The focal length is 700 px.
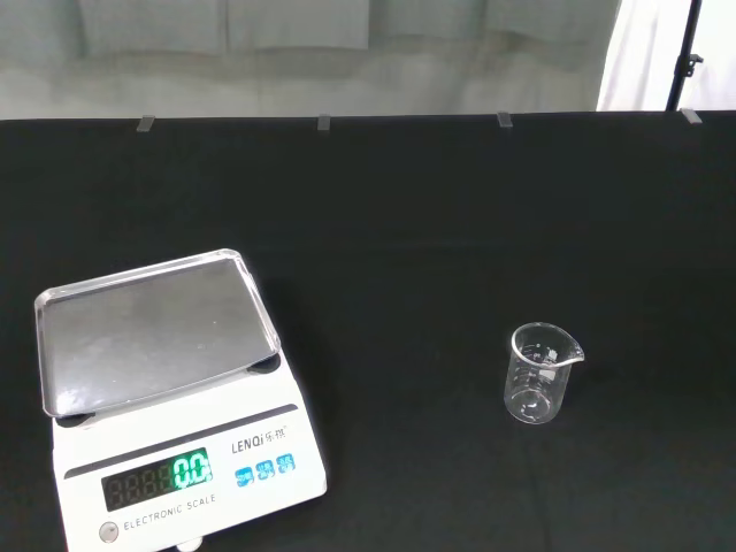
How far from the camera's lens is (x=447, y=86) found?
4.288 ft

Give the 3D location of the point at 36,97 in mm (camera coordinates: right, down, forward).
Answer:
(-618, -333, 1310)

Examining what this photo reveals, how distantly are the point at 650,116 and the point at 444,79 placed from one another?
0.388 m

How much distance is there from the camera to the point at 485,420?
0.623 m

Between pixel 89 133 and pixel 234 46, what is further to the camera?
pixel 234 46

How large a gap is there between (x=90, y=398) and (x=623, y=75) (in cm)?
110.2

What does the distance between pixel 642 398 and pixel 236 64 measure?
36.98 inches

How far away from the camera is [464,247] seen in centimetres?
81.1

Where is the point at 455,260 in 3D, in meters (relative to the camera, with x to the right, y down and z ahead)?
(0.096, -0.019, 0.793)

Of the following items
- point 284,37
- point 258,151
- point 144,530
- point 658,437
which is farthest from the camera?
point 284,37

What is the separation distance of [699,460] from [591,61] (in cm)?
88.3

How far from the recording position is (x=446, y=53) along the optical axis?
1267 mm

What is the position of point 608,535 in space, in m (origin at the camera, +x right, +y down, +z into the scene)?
(0.182, 0.198, 0.542)

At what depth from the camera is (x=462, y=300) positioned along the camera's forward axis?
29.17 inches

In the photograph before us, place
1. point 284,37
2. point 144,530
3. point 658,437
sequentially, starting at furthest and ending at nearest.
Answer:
1. point 284,37
2. point 658,437
3. point 144,530

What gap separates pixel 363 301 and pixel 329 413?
5.94 inches

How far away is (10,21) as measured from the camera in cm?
120.2

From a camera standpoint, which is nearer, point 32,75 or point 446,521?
point 446,521

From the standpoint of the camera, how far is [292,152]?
0.969 m

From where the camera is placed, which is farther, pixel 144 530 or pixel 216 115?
pixel 216 115

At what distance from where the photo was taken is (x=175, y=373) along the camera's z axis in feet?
1.871

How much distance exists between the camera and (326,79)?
1.296 meters

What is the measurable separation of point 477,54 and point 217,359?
89.0cm
